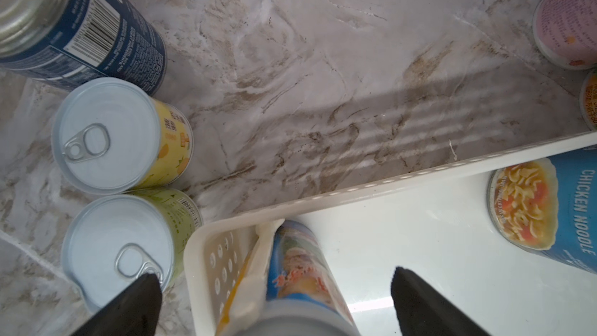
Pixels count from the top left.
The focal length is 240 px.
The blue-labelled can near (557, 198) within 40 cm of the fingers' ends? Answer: yes
